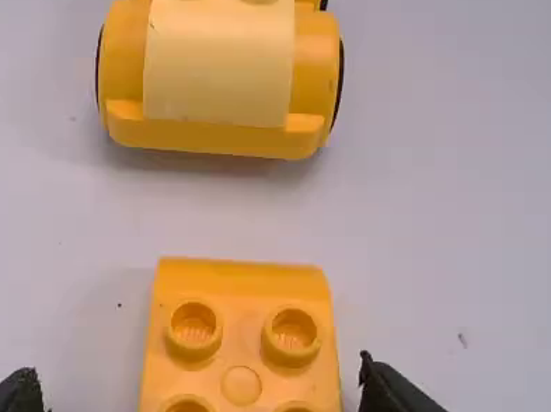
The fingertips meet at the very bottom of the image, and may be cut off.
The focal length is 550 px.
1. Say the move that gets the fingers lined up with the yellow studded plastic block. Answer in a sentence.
Adjust 0.6 cm to the right and 0.9 cm up.
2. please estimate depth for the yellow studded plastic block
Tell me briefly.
Maybe 8.5 cm.
